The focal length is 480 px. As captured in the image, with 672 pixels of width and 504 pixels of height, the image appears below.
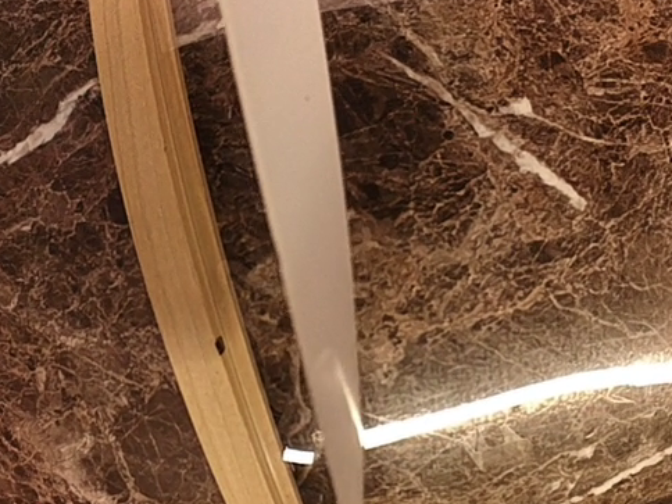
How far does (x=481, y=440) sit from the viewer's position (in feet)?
0.549

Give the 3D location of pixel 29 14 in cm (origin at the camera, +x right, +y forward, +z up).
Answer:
(-12.4, 15.0, 9.8)

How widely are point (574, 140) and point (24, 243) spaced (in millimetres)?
211

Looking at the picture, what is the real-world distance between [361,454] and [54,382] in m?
0.132

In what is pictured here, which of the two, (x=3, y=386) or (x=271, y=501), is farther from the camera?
(x=3, y=386)

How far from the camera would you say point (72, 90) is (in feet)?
0.506

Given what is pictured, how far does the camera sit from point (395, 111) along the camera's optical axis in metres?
0.150

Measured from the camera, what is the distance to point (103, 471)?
0.179 metres

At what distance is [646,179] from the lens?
14.8 centimetres

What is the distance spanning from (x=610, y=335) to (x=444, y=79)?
0.112 meters

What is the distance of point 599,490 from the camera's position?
0.555 ft

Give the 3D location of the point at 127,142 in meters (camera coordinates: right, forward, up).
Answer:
(-0.063, 0.132, 0.033)

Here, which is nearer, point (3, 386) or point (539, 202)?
point (539, 202)

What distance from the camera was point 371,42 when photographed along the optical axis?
0.483 ft

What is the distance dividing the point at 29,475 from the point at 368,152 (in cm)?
21.7

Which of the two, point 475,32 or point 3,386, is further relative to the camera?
point 3,386

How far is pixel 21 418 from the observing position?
178 mm

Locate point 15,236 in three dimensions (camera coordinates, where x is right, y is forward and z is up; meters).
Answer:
(-0.130, 0.164, 0.008)

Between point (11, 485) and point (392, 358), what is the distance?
0.677 feet

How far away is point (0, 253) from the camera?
0.166 meters

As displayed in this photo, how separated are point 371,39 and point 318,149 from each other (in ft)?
0.135
